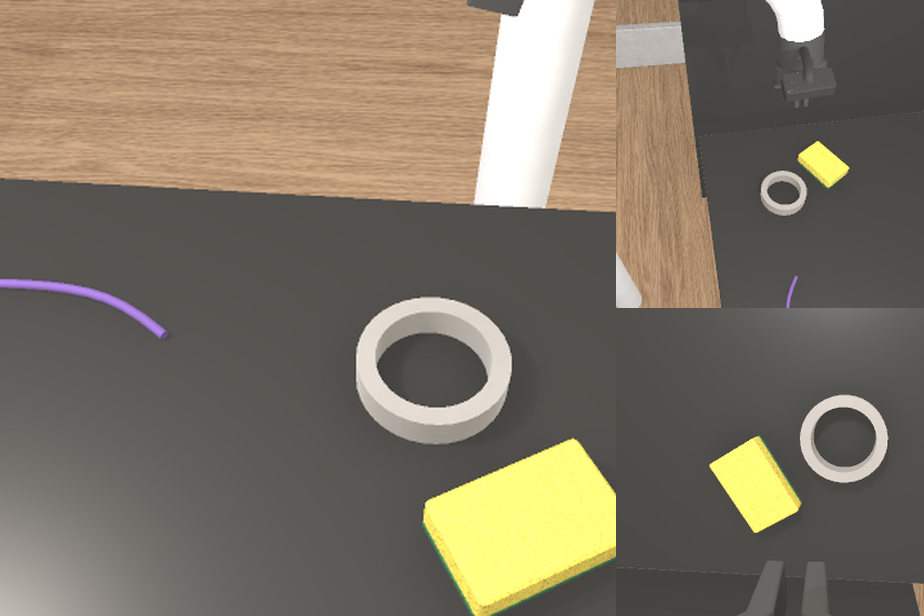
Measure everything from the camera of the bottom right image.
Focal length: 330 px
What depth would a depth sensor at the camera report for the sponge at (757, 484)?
about 40.0 cm
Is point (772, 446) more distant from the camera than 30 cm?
yes
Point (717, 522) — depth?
about 46.3 cm
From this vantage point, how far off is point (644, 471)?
about 47.3 cm
